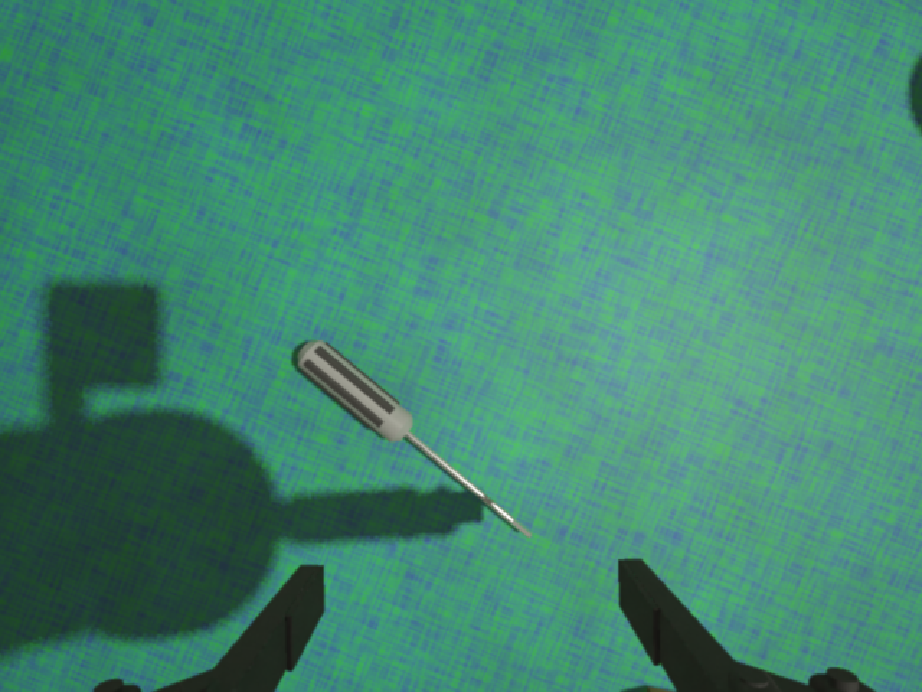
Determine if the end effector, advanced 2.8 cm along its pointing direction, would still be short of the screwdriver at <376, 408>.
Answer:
Yes.
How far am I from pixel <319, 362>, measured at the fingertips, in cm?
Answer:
10.9
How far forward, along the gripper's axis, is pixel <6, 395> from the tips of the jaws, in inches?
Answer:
3.2
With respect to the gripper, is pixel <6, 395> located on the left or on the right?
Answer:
left
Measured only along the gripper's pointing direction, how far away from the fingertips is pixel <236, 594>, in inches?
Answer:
3.3
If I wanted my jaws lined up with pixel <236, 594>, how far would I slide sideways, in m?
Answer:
0.100 left
